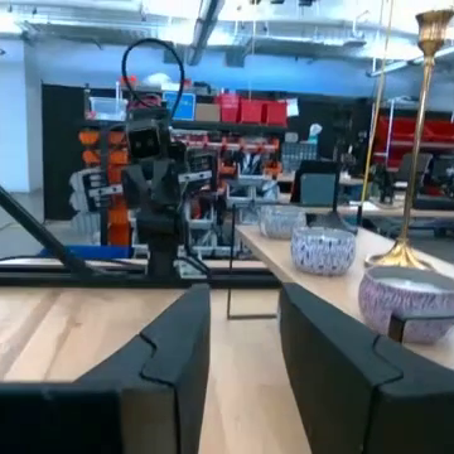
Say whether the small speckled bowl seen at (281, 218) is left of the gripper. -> Nope.
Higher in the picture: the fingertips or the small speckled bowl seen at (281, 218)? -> The small speckled bowl seen at (281, 218).
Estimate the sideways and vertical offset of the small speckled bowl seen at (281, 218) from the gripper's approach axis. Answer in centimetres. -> right: 8.7 and down: 11.3
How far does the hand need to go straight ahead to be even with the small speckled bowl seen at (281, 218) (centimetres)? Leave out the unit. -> 39.1
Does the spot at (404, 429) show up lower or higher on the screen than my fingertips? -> Lower.
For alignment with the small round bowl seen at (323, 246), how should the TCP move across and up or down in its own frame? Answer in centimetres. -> right: 9.8 and down: 9.0
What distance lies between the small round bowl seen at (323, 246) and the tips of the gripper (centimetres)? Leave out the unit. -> 28.1
